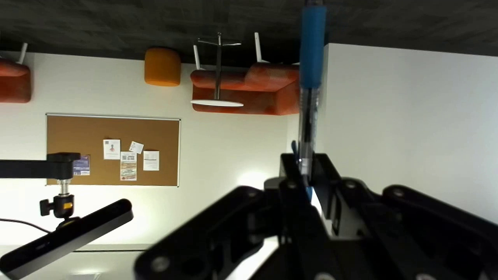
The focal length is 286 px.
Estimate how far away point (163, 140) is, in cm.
497.1
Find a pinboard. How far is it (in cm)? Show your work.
Pixel: (90, 134)
Opposite edges: (111, 185), (113, 116)
Size in pixels = sqrt((113 - 111)^2 + (185 - 116)^2) = 69 px
Real size ≈ 119.4 cm
Depth = focal length * real size / size in pixels = 286 * 119.4 / 69 = 494.9 cm
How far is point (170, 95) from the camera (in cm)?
485.6
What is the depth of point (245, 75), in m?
4.326
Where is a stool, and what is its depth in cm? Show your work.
Pixel: (162, 67)
Opposite edges: (144, 66), (181, 67)
Size in pixels = sqrt((181 - 144)^2 + (67 - 66)^2) = 37 px
Real size ≈ 54.5 cm
Depth = focal length * real size / size in pixels = 286 * 54.5 / 37 = 421.3 cm
